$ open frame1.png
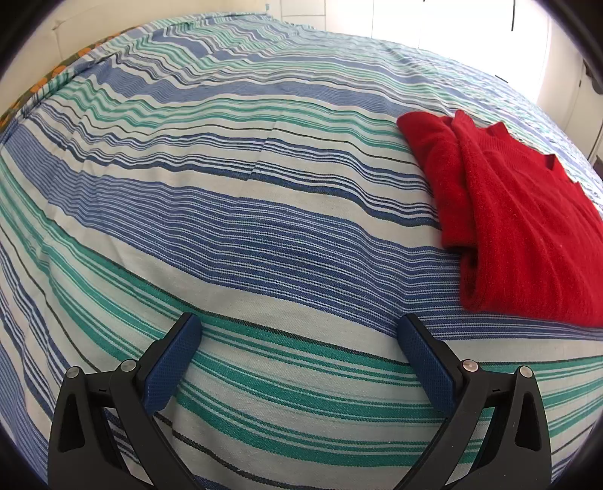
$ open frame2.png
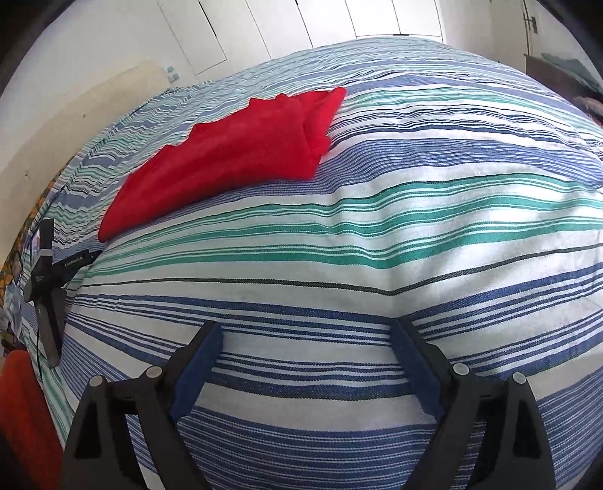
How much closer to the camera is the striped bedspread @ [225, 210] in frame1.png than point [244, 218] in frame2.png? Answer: 2.3 centimetres.
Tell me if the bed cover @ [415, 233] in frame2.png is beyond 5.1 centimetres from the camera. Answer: Yep.
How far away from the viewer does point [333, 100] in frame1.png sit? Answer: Approx. 22.6 centimetres.
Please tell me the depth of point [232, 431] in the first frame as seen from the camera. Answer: Approx. 6.7 centimetres.
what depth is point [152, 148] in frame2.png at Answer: Approx. 47.5 centimetres.
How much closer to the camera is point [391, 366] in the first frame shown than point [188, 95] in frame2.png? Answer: 92.3 centimetres.
